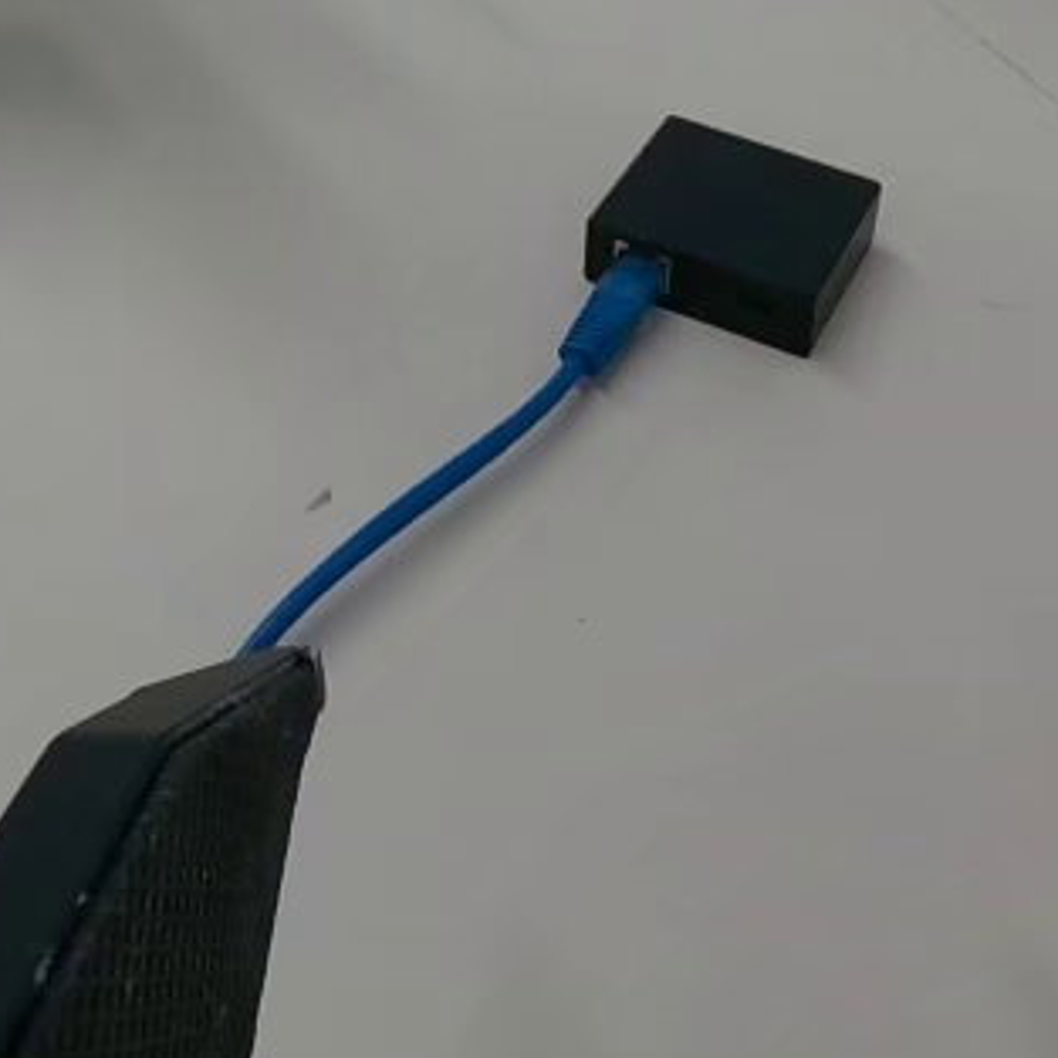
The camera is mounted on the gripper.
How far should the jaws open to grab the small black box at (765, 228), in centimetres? Approx. 5.6 cm
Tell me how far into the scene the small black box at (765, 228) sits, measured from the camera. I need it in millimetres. Approx. 289 mm
